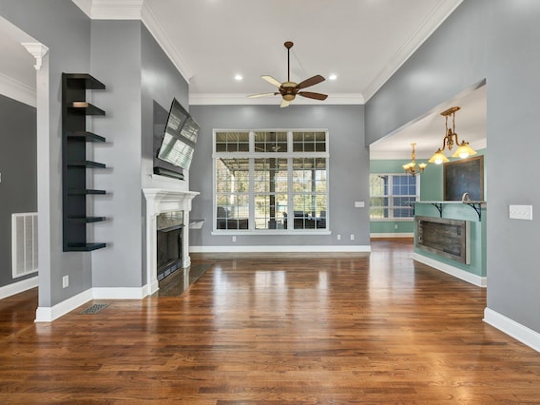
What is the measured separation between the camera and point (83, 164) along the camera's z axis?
3.18 m

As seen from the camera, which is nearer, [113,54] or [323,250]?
[113,54]

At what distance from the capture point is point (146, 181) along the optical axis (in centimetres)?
381

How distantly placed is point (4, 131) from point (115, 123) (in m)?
1.56

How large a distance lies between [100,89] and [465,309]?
4.88 metres

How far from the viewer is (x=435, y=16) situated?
142 inches

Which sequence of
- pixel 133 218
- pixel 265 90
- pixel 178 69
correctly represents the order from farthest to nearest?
pixel 265 90 > pixel 178 69 > pixel 133 218

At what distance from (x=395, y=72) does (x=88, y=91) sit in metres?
4.55

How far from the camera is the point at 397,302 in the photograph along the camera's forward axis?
3.50 m

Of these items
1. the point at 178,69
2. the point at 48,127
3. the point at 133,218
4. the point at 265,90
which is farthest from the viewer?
the point at 265,90

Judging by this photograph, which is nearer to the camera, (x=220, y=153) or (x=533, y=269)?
(x=533, y=269)

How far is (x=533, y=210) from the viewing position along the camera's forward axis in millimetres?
2328

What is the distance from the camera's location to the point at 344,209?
6704mm

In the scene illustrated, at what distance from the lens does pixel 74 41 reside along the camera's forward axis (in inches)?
131

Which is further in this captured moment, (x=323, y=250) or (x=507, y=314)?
(x=323, y=250)

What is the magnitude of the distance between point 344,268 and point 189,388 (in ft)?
12.6

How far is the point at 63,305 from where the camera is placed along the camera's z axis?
3.15 m

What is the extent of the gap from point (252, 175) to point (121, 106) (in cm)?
354

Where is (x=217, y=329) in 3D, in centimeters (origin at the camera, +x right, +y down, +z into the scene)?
(-49, 119, 280)

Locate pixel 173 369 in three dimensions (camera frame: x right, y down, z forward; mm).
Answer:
(-685, 1184, 2133)

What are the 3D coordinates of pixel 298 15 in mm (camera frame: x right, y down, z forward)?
(357, -2372, 3787)

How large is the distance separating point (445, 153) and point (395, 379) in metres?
10.1

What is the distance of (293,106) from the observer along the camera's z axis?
6723mm
